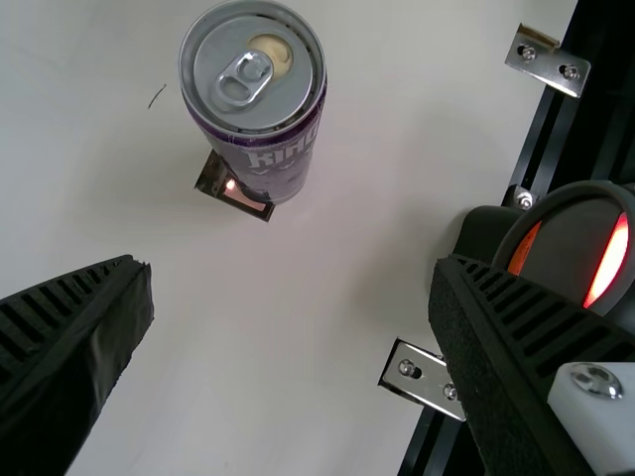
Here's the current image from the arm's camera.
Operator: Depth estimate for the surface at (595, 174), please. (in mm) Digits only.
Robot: 321
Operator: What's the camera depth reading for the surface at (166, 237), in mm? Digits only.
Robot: 284
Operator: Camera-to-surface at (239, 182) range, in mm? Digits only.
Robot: 242
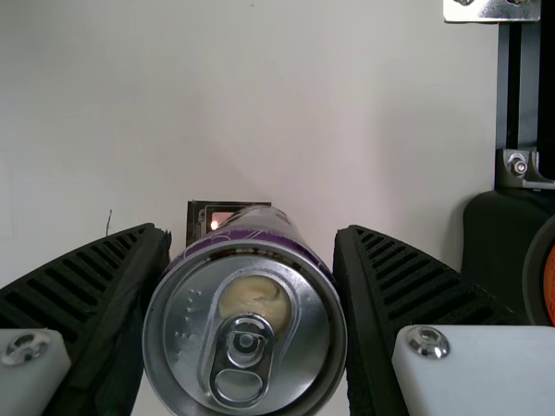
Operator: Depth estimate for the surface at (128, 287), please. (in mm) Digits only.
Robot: 93
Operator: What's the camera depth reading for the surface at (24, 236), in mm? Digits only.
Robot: 252
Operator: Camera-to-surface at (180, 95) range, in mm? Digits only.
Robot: 249
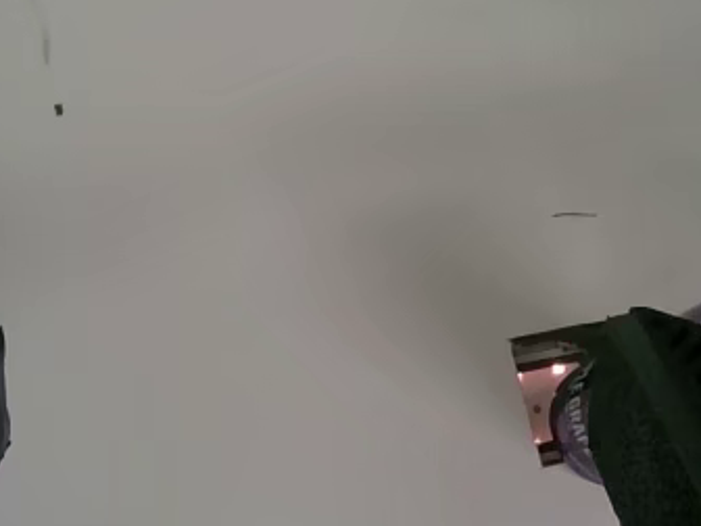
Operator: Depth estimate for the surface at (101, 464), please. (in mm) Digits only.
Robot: 341
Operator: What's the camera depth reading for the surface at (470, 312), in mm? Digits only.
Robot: 385
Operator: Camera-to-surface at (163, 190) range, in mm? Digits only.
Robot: 383
